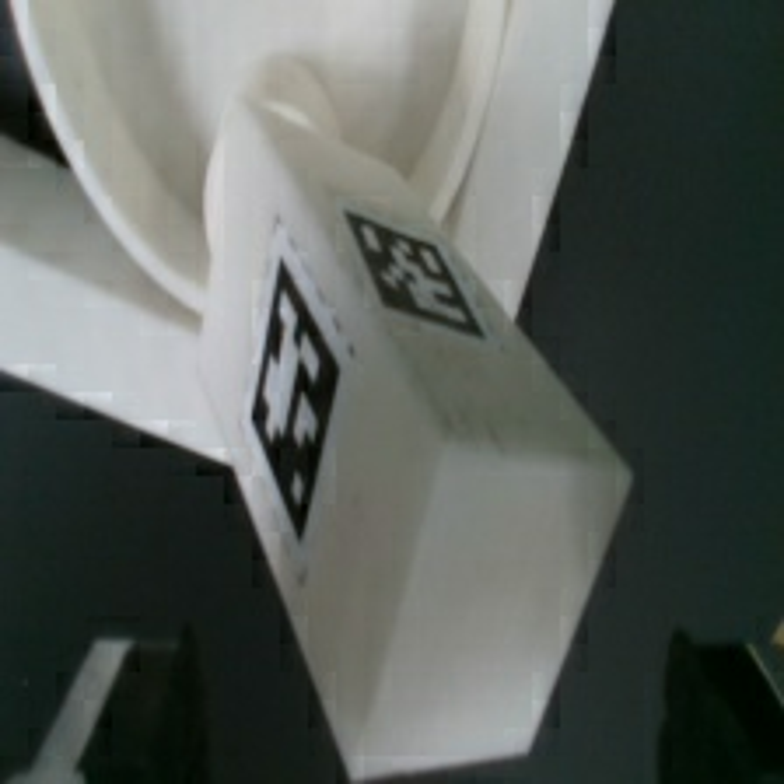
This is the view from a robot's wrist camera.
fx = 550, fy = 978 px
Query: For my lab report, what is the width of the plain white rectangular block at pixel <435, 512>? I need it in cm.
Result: About 5.6 cm
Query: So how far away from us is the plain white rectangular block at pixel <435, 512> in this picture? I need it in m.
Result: About 0.070 m
